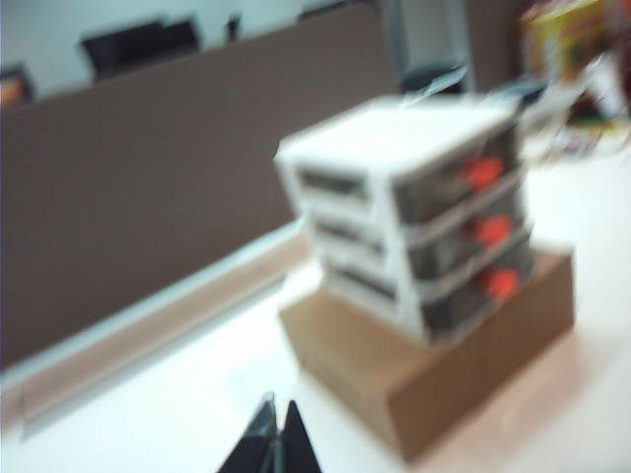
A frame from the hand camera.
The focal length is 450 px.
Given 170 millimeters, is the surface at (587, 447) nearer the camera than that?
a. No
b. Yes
a
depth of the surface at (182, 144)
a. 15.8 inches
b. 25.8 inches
b
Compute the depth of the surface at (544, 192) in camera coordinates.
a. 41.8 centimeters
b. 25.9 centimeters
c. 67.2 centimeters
c
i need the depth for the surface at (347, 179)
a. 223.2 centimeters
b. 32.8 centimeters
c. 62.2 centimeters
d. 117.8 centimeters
b
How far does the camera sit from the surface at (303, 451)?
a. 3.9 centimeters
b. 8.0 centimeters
b
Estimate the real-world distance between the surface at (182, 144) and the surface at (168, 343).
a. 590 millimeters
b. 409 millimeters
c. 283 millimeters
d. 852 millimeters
c
